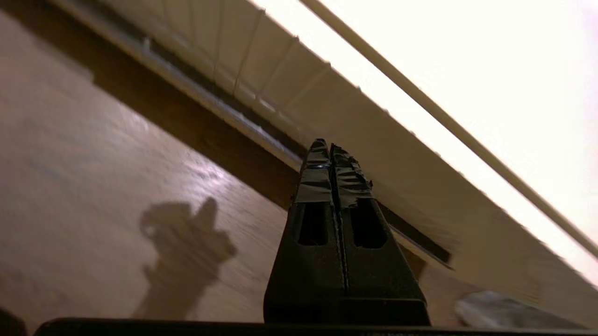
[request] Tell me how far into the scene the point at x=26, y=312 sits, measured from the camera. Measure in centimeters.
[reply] 44.6 cm
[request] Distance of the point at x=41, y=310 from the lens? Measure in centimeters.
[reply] 45.1 cm
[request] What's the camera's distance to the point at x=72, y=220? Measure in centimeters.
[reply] 47.2 cm
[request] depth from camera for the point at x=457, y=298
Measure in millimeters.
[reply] 669 mm
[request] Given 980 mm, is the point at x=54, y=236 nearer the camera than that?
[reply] yes
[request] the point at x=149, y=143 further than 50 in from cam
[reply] no
